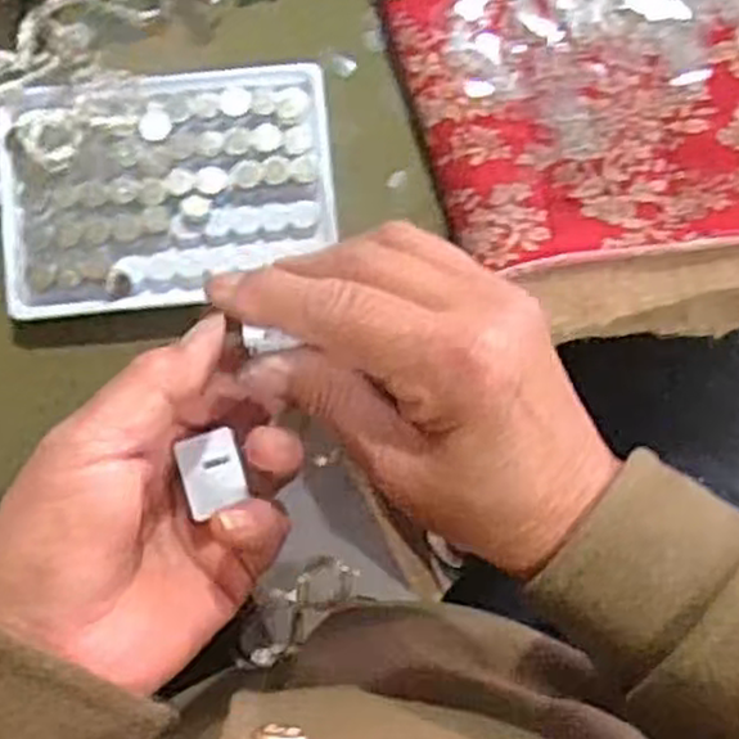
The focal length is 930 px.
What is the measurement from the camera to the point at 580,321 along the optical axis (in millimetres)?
360

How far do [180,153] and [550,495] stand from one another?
20.3cm

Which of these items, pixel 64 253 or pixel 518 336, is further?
pixel 64 253

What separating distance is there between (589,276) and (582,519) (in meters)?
0.119

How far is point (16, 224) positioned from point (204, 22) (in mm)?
114

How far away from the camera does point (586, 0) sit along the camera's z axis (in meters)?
0.384

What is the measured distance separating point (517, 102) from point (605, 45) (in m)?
0.043

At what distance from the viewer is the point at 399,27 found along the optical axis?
38.5 cm

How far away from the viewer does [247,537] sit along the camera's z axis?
0.912 ft

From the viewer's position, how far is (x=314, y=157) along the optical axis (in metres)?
0.374

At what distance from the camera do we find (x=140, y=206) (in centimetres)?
36.8

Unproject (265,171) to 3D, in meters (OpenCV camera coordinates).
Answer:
(-0.041, -0.077, 0.371)

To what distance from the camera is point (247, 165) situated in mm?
371

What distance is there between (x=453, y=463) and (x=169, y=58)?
0.225 meters

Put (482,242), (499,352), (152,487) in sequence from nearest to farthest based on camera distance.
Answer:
(499,352)
(152,487)
(482,242)

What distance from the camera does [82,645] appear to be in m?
0.258

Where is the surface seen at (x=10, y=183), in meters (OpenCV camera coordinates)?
(-0.140, -0.073, 0.371)

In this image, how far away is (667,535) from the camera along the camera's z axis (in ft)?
0.900

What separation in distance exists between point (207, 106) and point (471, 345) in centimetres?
18.1

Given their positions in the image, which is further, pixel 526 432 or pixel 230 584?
pixel 230 584

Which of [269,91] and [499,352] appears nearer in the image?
[499,352]

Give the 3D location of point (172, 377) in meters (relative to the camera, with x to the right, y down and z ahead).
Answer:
(-0.058, 0.002, 0.274)

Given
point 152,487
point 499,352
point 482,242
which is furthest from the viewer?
point 482,242
